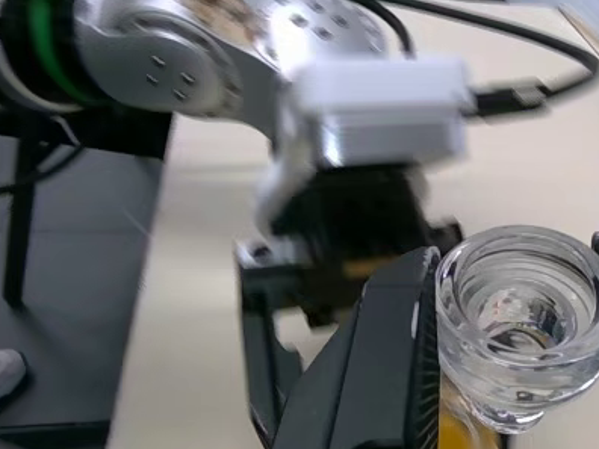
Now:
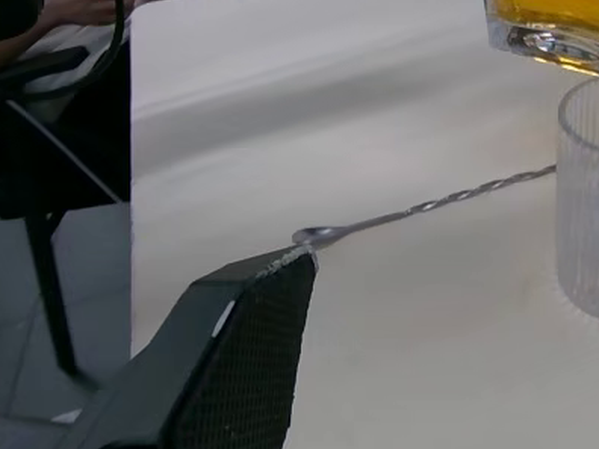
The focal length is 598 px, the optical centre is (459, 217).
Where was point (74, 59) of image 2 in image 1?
hidden
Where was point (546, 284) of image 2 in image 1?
out of view
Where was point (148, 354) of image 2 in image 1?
on the gripper
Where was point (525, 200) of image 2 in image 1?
hidden
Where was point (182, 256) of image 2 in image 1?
[194, 332]
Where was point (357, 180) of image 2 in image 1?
hidden
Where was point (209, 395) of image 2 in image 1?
on the gripper
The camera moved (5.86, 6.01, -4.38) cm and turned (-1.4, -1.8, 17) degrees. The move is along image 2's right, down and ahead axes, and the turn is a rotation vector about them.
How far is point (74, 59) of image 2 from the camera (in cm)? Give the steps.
Match in image 1: hidden, so can't triangulate
Estimated depth ~ 87.0 cm
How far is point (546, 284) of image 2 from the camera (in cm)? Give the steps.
Match in image 1: out of view, so can't triangulate
Estimated depth ~ 30.1 cm
